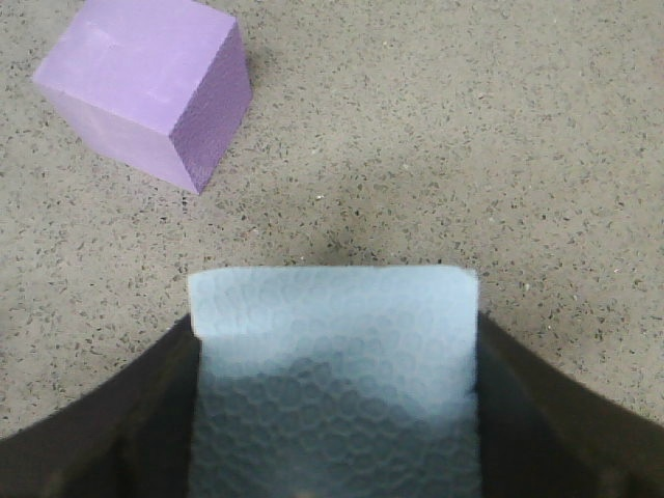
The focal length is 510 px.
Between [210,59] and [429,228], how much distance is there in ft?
0.41

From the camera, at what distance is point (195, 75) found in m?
0.20

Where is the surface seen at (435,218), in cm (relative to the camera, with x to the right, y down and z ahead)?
(5.0, -0.4, 25.1)

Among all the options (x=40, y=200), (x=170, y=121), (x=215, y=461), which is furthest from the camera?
(x=40, y=200)

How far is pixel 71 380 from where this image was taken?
0.22 meters

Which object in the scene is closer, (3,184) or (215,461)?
(215,461)

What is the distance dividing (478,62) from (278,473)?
9.77 inches

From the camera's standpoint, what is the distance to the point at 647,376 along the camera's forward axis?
0.762 ft

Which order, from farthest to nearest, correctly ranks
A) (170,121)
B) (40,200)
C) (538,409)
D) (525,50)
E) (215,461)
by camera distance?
(525,50) → (40,200) → (170,121) → (215,461) → (538,409)

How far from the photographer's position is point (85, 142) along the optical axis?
0.24 meters

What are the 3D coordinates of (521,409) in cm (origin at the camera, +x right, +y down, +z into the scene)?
(3.0, 2.9, 8.1)

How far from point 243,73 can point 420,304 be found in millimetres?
173

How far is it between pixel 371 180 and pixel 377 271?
15.8cm

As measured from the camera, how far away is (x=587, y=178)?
10.34 inches

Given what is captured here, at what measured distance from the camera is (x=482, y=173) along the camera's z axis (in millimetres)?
260

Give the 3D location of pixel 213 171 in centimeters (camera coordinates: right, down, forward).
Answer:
(-5.9, -2.7, 25.1)

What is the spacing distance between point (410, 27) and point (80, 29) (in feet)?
0.56

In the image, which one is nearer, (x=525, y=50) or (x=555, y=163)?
(x=555, y=163)

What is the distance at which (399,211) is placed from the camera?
0.823ft

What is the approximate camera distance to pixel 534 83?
280 millimetres

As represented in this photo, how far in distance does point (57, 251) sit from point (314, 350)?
18.3 centimetres

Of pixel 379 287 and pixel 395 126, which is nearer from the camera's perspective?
pixel 379 287

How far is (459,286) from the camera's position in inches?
4.00
